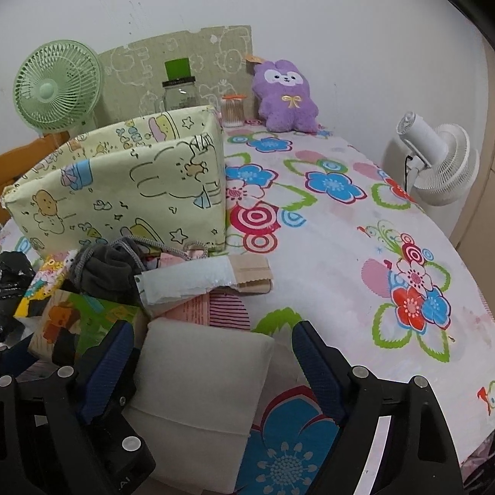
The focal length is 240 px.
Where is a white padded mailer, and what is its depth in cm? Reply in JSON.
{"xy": [184, 286], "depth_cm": 13.7}
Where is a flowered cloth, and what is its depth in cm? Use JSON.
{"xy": [348, 267], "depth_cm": 16.5}
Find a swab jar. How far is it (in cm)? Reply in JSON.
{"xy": [233, 110], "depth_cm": 46.1}
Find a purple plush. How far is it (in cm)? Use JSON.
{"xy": [285, 95], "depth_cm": 38.8}
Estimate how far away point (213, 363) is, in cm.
10.4
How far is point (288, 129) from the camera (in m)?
0.42
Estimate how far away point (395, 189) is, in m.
0.24
